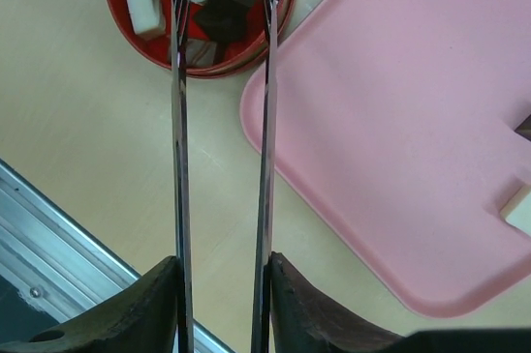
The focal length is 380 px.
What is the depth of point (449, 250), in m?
0.259
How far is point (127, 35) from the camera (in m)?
0.226
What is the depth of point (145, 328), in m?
0.088
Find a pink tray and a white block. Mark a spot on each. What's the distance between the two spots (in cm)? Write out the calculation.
Pink tray: pixel (409, 79), depth ≈ 23.5 cm
White block: pixel (523, 211), depth ≈ 22.8 cm
Gap in the image plane ≈ 10.5 cm
Depth gap = 23.5 − 22.8 = 0.7 cm
Total distance = √(gap in the image plane² + depth gap²) = √(10.5² + 0.7²) = 10.5 cm
